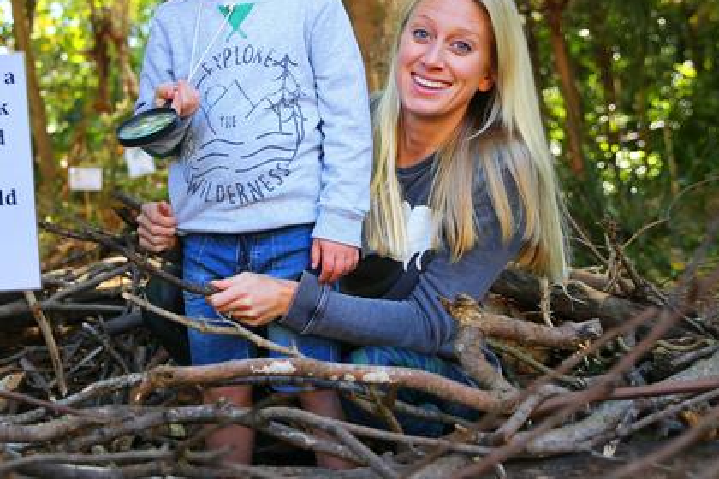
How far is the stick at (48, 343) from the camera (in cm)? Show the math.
Endpoints: (30, 290), (67, 392)
Physical size ≈ 30.2 cm
Apparent size = √((67 − 30)² + (392 − 290)²) = 109 px
Focal length ≈ 1180 px
Depth = focal length × physical size / apparent size = 1180 × 30.2 / 109 = 326.9 cm
